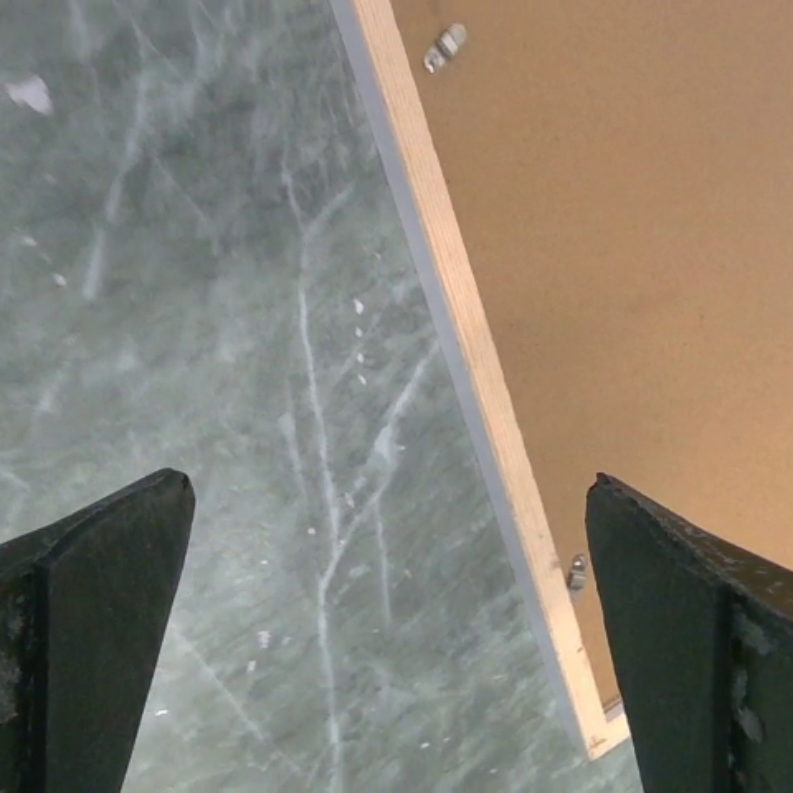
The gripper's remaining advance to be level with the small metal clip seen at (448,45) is 206 millimetres.
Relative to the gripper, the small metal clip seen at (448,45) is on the right.
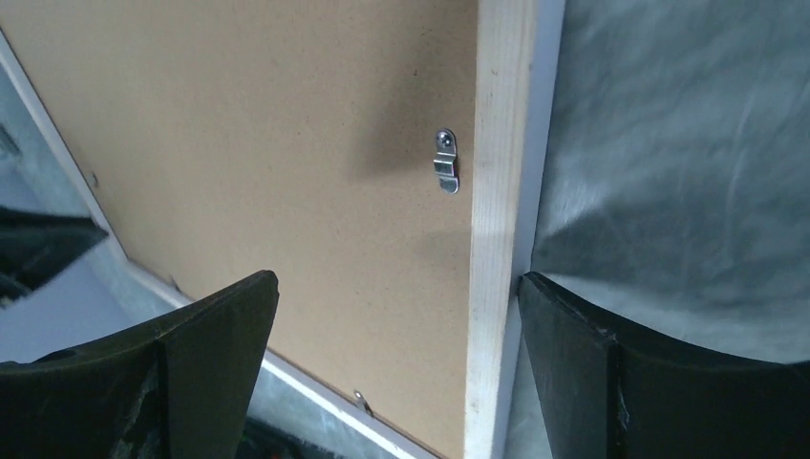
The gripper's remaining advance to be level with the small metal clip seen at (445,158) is 31 millimetres.
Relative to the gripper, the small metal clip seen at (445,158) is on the right.
